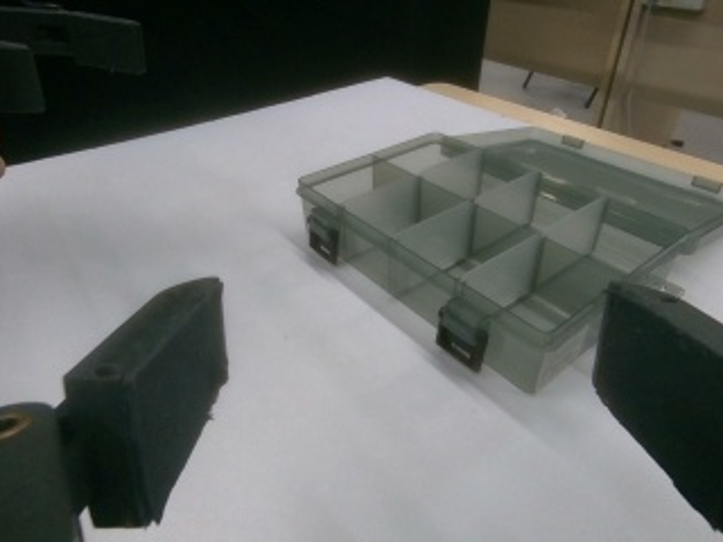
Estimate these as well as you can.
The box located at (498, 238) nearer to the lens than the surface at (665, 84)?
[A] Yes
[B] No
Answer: A
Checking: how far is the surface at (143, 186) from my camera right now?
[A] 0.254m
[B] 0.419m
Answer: B
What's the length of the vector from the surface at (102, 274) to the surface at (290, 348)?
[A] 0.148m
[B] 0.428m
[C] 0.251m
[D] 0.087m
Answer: A
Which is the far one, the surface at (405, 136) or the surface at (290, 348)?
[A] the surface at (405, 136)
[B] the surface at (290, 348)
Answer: A
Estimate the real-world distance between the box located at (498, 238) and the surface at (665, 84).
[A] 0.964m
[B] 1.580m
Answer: B
